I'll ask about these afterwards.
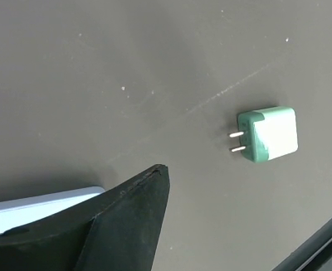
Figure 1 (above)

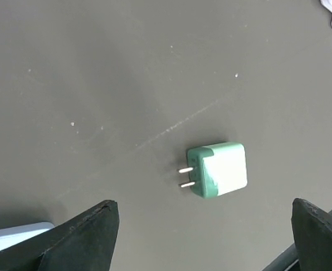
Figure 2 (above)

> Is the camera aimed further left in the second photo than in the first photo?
no
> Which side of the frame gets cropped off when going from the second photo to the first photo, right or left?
right
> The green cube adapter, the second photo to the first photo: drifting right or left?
right
